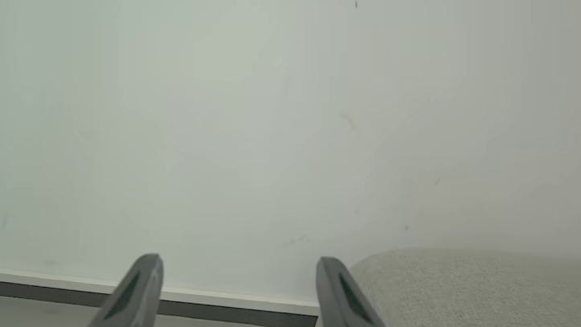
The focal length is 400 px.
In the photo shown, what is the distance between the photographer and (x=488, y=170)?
0.684m

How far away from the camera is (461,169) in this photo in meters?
0.684

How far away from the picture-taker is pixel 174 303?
2.484 feet

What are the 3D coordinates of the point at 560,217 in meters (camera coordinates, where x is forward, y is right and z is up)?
(0.709, 0.459, -0.094)

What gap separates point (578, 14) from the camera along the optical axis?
0.617 metres

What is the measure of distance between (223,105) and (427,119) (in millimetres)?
322

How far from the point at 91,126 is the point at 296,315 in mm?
529

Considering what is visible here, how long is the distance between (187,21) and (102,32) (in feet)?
0.442

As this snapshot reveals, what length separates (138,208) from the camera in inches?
27.53

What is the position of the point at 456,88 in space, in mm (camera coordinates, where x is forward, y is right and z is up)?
(646, 244, 108)

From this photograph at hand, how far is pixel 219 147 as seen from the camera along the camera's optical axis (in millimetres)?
670

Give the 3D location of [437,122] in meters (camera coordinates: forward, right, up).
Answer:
(0.661, 0.224, 0.061)

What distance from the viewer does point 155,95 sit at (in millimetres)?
643

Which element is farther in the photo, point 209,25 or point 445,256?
point 209,25

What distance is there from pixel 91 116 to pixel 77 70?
73 millimetres

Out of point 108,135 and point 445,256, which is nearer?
point 445,256

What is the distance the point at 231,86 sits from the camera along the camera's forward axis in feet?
2.106

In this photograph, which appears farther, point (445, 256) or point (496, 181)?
point (496, 181)

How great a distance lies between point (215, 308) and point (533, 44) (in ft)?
2.270

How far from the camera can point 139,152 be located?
67.0 centimetres

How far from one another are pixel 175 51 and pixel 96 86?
0.477ft
